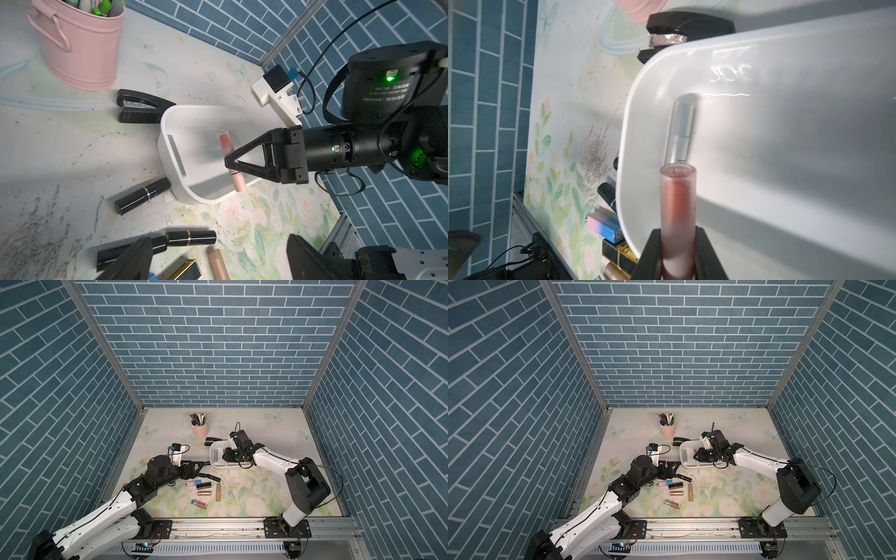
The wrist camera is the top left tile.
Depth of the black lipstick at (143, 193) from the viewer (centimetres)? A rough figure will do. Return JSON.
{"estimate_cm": 22}
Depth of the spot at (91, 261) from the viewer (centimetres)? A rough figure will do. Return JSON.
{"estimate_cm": 18}
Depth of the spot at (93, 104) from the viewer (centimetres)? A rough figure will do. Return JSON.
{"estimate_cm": 25}
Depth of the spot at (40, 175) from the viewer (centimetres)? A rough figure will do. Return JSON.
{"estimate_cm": 18}
